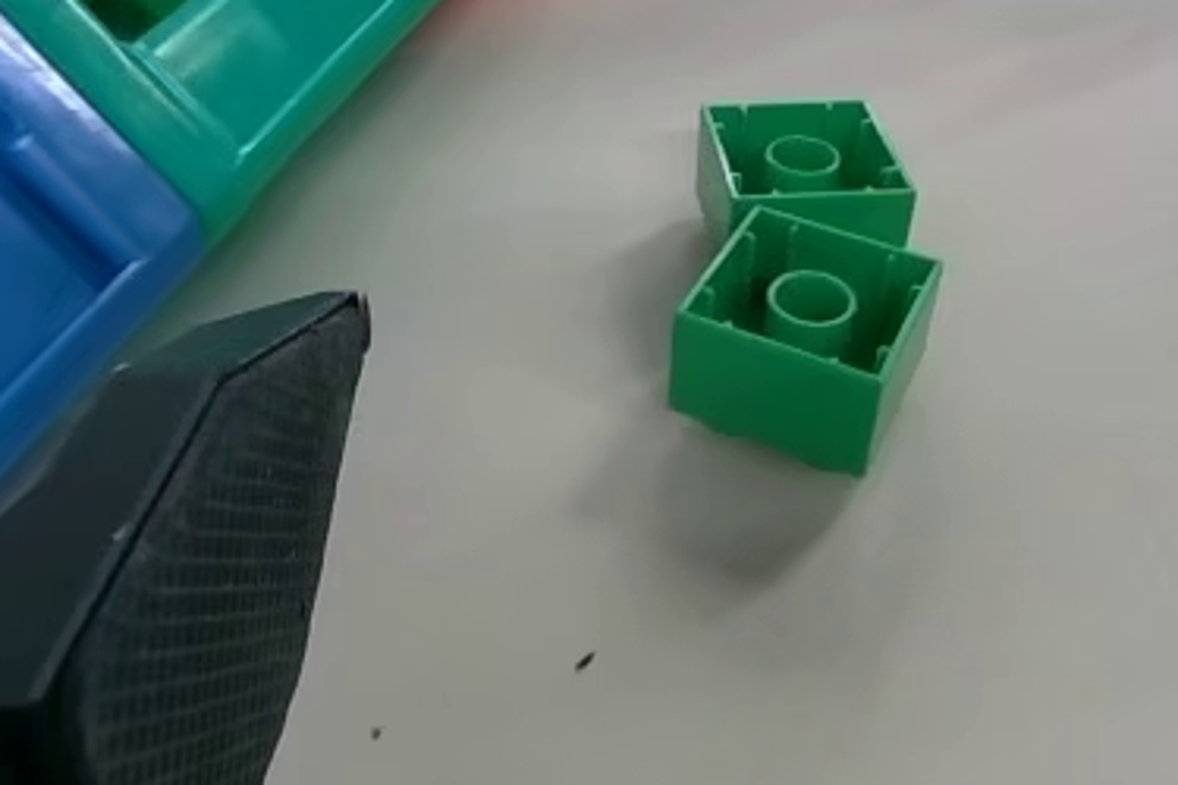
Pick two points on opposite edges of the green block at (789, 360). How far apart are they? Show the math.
Actual size ≈ 3.5 cm
Edge pixels: (760, 439), (837, 230)
Size in pixels = sqrt((837 - 760)^2 + (439 - 230)^2) = 223 px
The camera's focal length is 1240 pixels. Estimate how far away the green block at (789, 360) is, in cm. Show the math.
Distance from the camera = focal length * actual size / size in pixels = 1240 * 3.5 / 223 = 19.5 cm
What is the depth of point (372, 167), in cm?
24.3
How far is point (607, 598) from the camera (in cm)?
16.5
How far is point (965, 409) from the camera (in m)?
0.20
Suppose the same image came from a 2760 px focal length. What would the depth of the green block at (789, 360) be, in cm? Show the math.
Distance from the camera = focal length * actual size / size in pixels = 2760 * 3.5 / 223 = 43.3 cm
